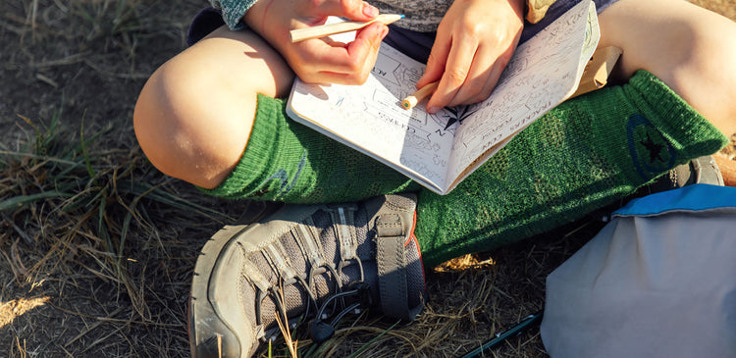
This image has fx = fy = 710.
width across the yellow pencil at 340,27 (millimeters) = 8
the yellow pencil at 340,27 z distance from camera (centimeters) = 57.0
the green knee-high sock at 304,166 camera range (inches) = 24.1
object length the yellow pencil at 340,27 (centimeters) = 9.1
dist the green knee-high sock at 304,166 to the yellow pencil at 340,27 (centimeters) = 12.3
